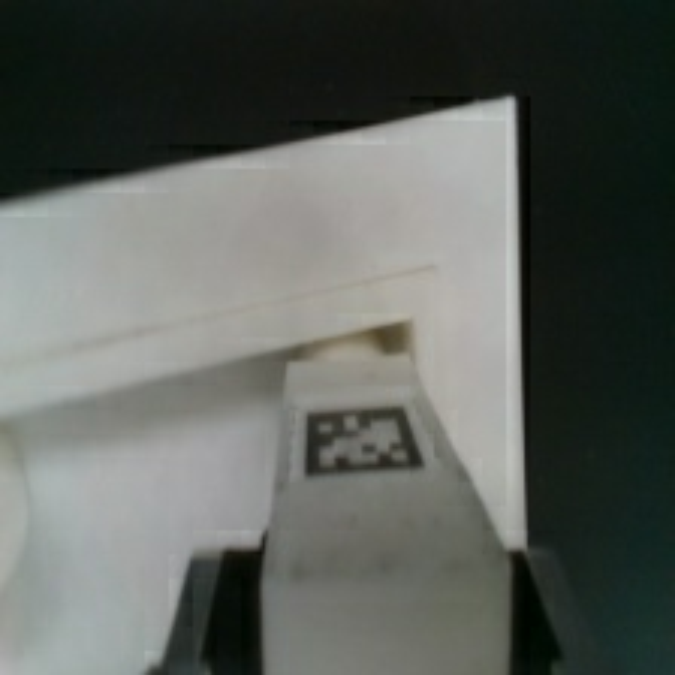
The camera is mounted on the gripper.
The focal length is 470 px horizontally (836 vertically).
Depth of the spot at (423, 52) from the viewer? Give it in inches. A rough figure will do. Digits only. 5
For this image, determine the depth of the spot at (257, 197). Give it in inches. A rough figure will do. Digits only. 4
How far from the camera would you say the spot at (79, 489) is? Give it in inches. A rough figure will do. Digits only. 6
Depth of the spot at (429, 227) from the viewer? Give it in inches. A rough figure will do. Digits only. 5
How much distance separates the camera from the spot at (471, 290)? Give it in inches. A rough figure will do. Digits only. 5
Checking: how far is the spot at (116, 31) from my camera right now? Give it in inches. A rough figure will do. Digits only. 5
Check whether the distance from the camera to the spot at (589, 360) exceeds 10 inches. no
